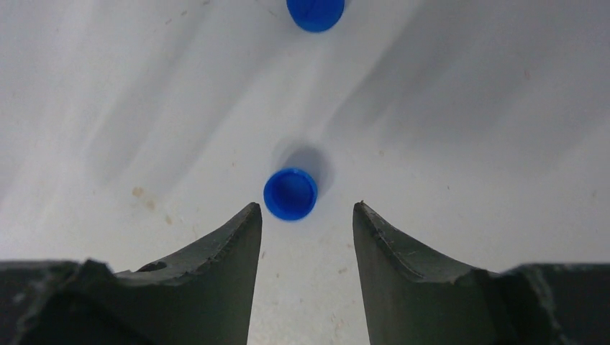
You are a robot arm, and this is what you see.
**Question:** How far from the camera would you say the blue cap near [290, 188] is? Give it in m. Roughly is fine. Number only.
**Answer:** 0.18

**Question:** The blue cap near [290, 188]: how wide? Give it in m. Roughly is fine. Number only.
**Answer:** 0.03

